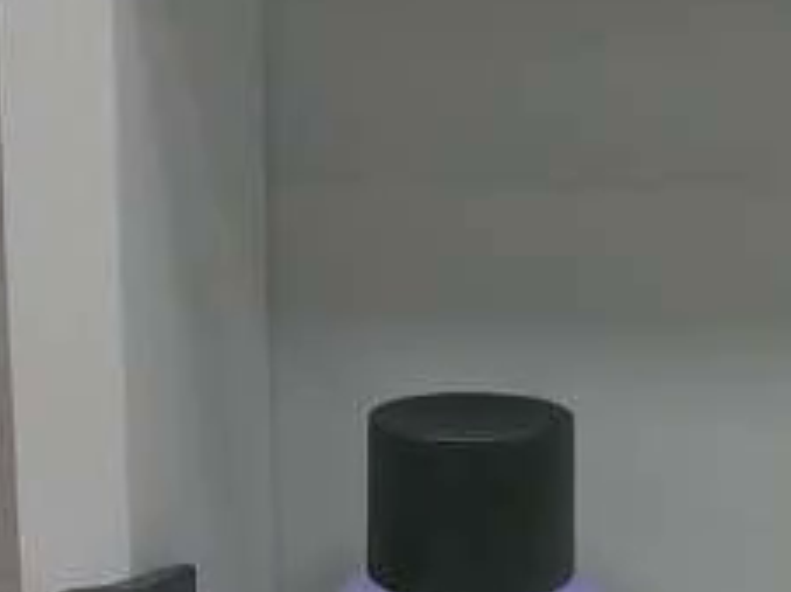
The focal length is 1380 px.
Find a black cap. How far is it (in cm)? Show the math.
Position in the image: (474, 474)
Edges: (369, 499), (572, 499)
Size in pixels = 572 - 369 = 203 px
Actual size ≈ 3.3 cm
Distance = focal length × actual size / size in pixels = 1380 × 3.3 / 203 = 22.4 cm
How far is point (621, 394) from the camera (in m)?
0.291
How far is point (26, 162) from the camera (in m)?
0.190
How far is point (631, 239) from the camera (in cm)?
28.6
